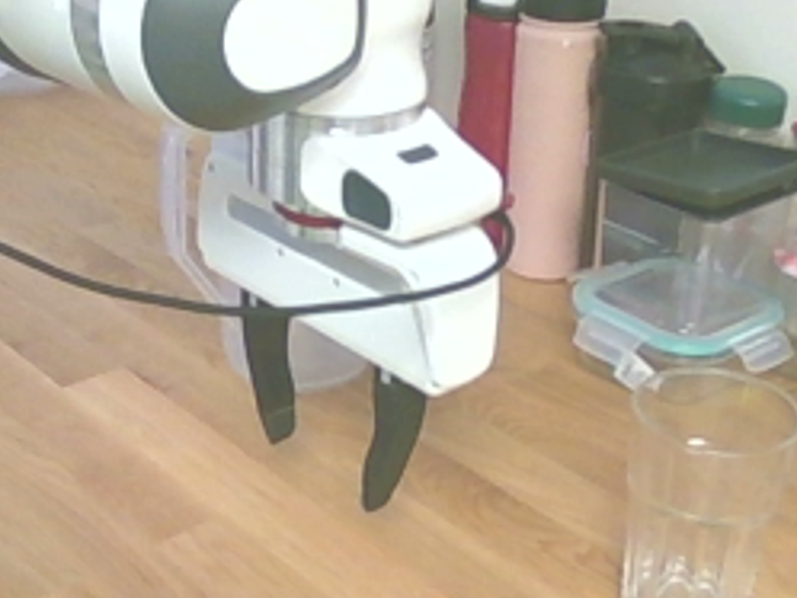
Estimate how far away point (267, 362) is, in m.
0.703
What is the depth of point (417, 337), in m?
0.581
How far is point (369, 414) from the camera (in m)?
0.643
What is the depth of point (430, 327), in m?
0.567
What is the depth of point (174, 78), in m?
0.476
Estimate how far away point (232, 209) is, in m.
0.673
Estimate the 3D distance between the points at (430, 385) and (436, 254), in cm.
6.4
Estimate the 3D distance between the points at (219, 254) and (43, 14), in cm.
20.6
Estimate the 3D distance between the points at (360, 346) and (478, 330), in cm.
6.6
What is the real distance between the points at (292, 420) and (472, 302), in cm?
19.0
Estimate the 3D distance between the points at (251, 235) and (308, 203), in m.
0.091
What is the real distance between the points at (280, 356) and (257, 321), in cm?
2.4
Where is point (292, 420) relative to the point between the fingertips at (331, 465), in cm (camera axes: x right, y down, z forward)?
-2.3, -2.5, 2.4
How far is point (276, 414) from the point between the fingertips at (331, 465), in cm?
4.4
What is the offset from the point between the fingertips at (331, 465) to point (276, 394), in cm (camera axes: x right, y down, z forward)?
-3.1, -4.0, 0.6
